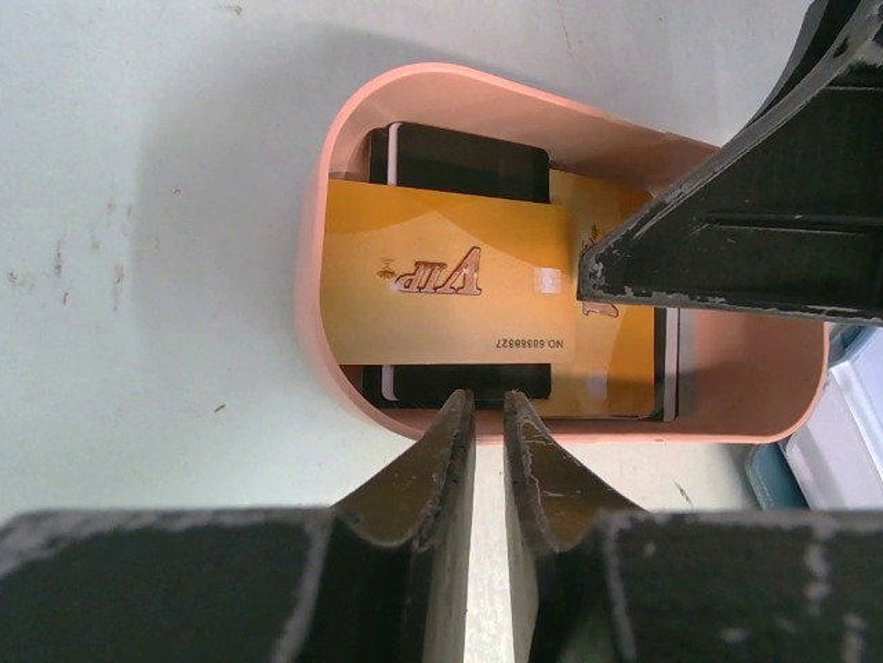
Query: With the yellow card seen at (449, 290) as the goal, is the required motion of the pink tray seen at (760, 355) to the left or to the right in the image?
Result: left
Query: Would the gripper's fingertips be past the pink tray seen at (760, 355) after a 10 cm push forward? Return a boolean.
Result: true
